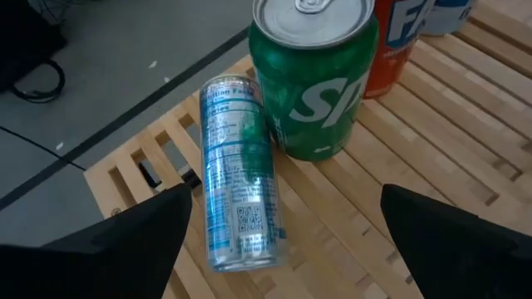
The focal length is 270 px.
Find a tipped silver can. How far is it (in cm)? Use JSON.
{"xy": [239, 199], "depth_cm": 16.7}
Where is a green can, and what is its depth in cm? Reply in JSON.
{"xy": [320, 75], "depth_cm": 11.9}
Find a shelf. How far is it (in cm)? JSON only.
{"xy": [432, 108], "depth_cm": 22.5}
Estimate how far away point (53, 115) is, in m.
1.61
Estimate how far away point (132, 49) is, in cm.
175.4
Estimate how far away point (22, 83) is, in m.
1.74
